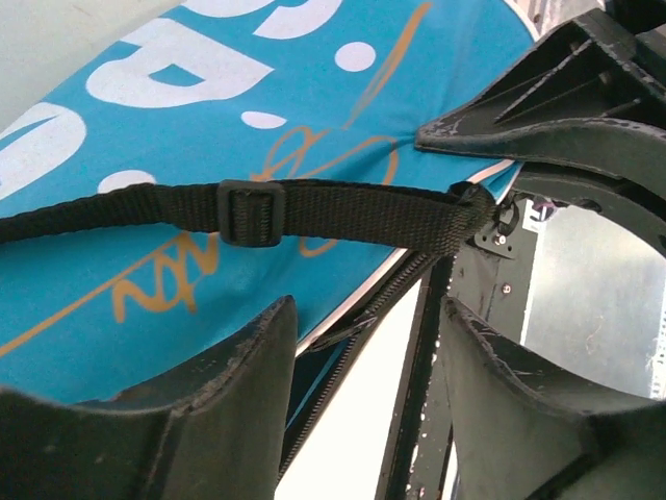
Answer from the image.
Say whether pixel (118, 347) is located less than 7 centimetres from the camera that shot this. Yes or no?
No.

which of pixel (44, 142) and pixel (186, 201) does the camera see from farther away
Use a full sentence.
In terms of distance to the camera, between pixel (44, 142) and pixel (186, 201) the larger belongs to pixel (44, 142).

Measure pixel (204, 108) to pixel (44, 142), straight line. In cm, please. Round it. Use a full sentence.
Taking depth into account, pixel (204, 108) and pixel (44, 142) are 6 centimetres apart.

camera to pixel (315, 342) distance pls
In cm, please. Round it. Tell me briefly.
Measured from the camera, pixel (315, 342) is 16 centimetres away.

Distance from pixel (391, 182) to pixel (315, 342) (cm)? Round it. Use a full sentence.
The direct distance between pixel (315, 342) and pixel (391, 182) works out to 8 centimetres.

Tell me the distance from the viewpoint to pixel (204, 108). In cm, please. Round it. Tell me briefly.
From the lens, pixel (204, 108) is about 20 centimetres away.

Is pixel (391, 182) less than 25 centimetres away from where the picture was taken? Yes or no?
Yes.

